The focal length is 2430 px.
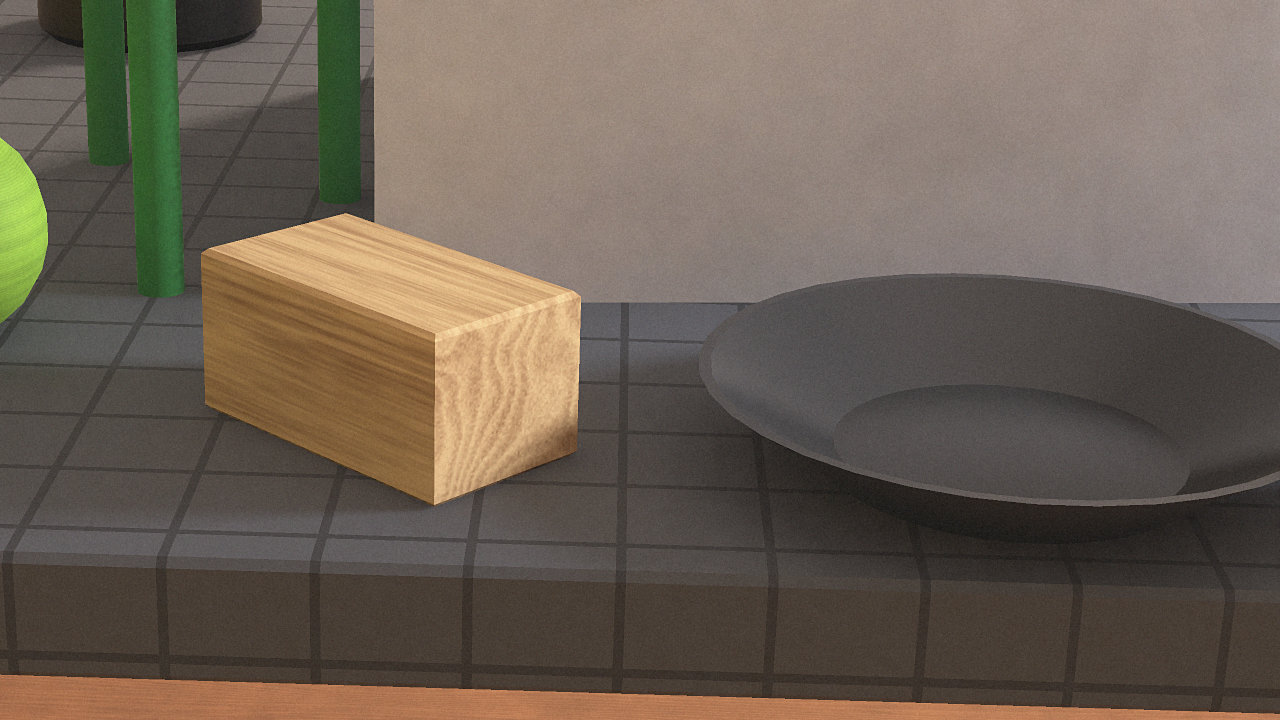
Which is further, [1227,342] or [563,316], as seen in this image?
[1227,342]

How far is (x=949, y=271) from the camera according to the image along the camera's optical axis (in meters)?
0.694

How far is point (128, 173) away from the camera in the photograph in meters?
0.790

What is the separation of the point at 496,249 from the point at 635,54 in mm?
67

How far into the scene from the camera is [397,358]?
54.6 centimetres

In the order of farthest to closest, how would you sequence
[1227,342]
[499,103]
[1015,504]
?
[499,103]
[1227,342]
[1015,504]

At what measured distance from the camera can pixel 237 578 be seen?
52.2cm

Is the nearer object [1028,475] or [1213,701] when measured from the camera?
[1213,701]

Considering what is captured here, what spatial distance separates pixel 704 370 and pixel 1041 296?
0.378ft

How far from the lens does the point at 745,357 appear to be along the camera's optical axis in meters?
0.597

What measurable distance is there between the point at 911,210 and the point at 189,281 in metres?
0.206

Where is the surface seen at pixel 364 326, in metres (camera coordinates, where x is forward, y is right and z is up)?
(0.551, -0.063, 0.008)

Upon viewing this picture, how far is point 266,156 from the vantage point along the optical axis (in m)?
0.814

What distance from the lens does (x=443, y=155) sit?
66.8cm

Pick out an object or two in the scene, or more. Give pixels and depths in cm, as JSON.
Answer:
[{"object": "block", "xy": [392, 355], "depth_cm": 54.7}]

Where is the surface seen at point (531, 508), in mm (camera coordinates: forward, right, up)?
(553, -25, -34)

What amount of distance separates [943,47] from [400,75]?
0.150m

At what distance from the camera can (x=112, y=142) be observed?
2.607ft
